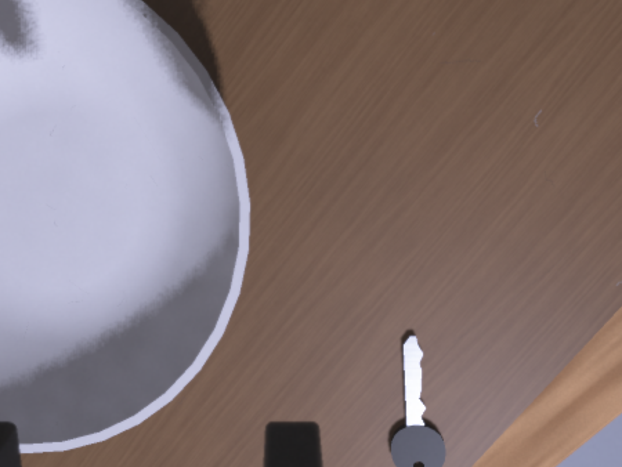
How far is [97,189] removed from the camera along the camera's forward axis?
0.708 feet

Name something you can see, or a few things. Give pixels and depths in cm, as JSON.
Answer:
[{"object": "bowl", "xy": [29, 201], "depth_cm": 21.9}, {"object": "key", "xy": [415, 431], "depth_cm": 22.1}]

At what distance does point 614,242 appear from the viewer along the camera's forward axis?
0.21 meters

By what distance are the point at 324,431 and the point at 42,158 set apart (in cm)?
14.1

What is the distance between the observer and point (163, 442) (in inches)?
9.19

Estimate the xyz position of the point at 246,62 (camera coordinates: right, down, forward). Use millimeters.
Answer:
(-22, -59, 208)

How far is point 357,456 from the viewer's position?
0.747ft

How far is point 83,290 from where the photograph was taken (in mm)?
222

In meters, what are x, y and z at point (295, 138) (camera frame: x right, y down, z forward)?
(-0.006, -0.033, 0.211)

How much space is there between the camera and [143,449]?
0.23 m

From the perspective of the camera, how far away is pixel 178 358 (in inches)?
7.75

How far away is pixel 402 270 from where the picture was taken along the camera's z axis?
21.5 centimetres
